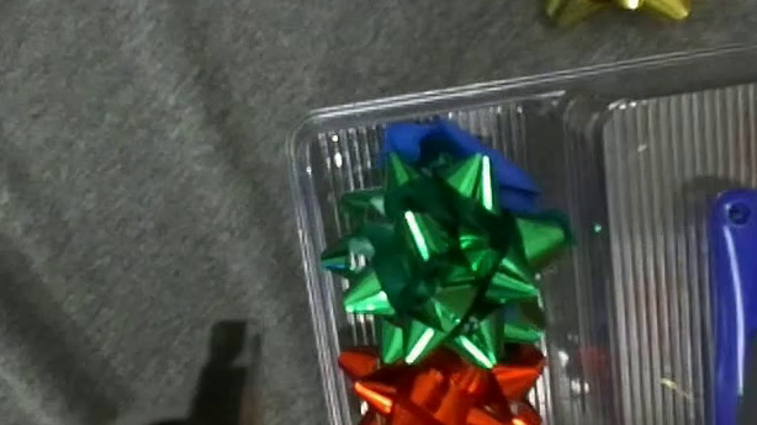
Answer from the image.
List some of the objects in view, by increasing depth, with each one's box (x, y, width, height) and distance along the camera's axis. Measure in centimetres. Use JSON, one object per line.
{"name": "blue gift bow", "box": [379, 118, 162, 95], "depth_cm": 27.1}
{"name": "green gift bow", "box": [322, 153, 250, 217], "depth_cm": 28.1}

